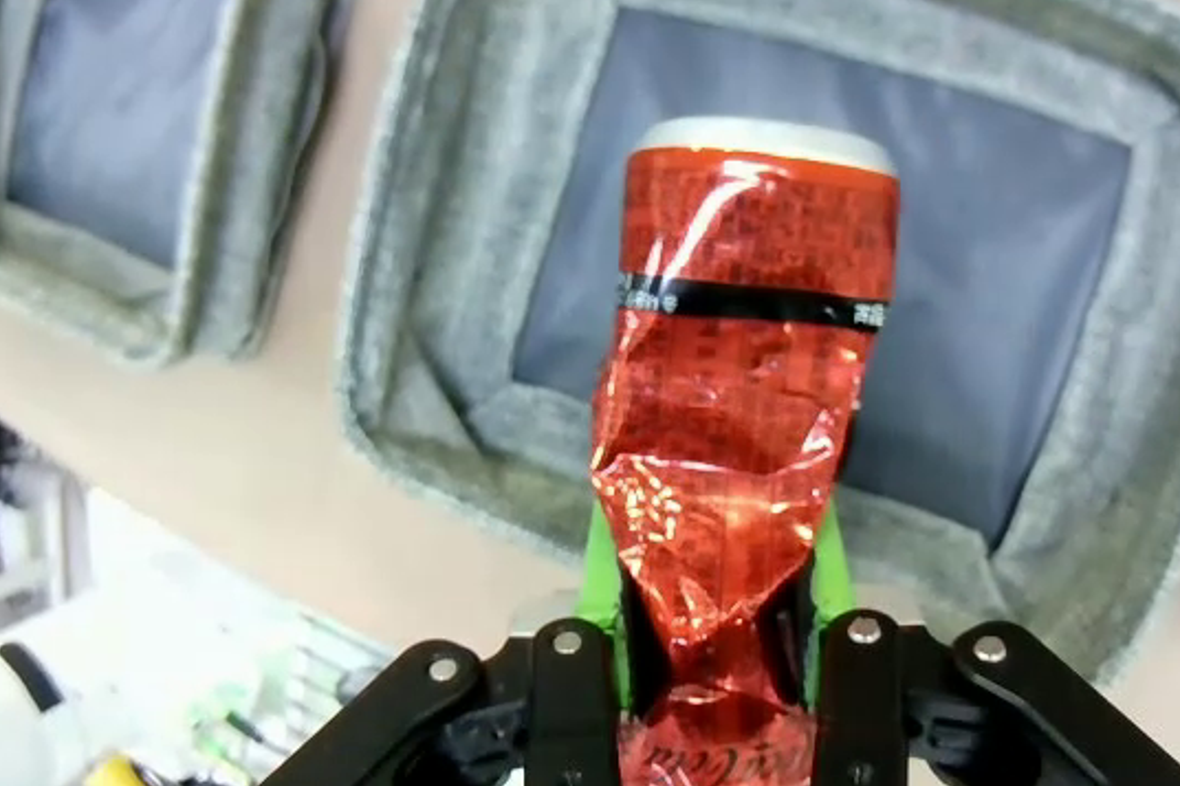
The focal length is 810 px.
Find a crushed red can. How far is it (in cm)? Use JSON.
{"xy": [758, 221], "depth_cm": 12.8}
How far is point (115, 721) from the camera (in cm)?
43.2
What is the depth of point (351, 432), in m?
0.265
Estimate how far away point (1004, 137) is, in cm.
27.2
